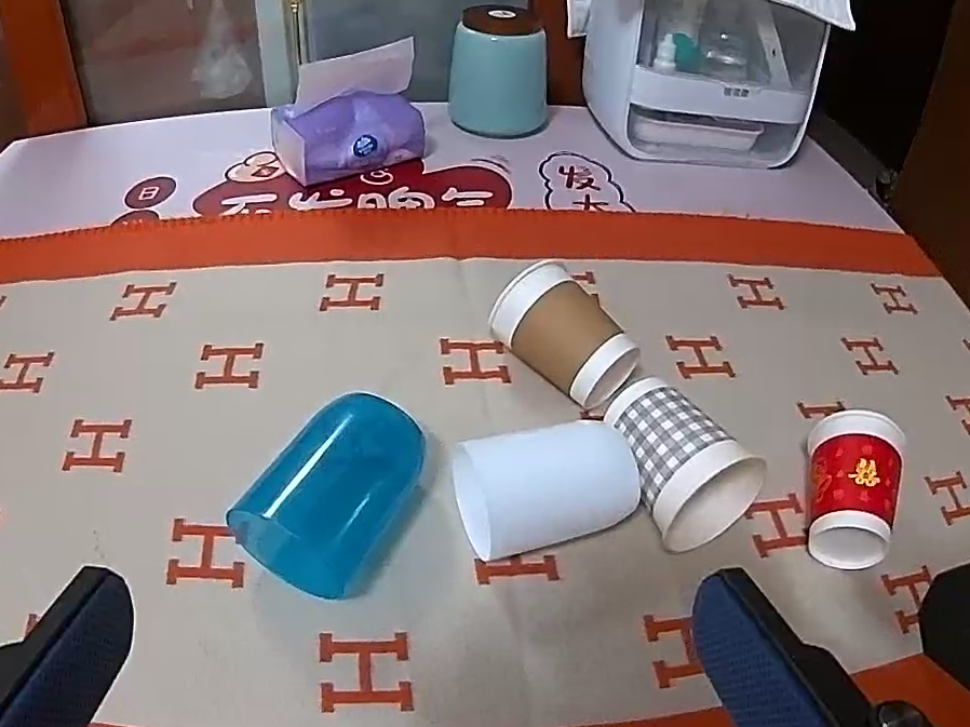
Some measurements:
To avoid crossing, the arm entering from the image's right edge should take which object, the translucent blue cup @ [340, 489] or the teal canister?
Answer:
The teal canister
If the translucent blue cup @ [340, 489] were pushed straight away from the red cup @ [856, 445], which way would it move from the camera's view, right or left?
Answer:
Left
If the teal canister were shoved sideways into the red cup @ [856, 445], which side of the teal canister would take the hit, left or right, as the camera sees it?
Answer:
Right
If the camera fired its flash, would the translucent blue cup @ [340, 489] catch more of that light than the teal canister?
Answer:
Yes
